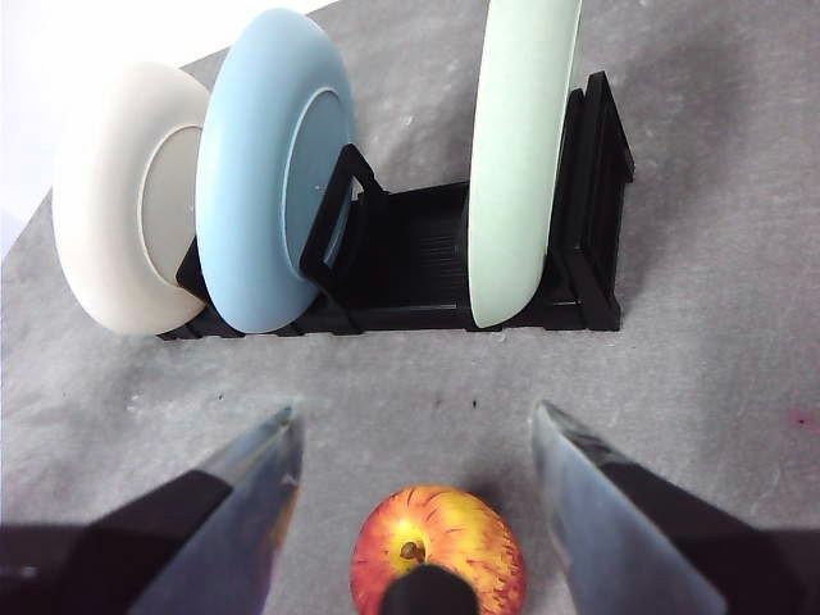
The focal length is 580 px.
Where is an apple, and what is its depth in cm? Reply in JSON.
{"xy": [428, 524], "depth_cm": 24.5}
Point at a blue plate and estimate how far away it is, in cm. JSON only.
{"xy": [277, 127], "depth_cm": 29.3}
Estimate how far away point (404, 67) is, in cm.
56.8
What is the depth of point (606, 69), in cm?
42.7
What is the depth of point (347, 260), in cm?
41.0
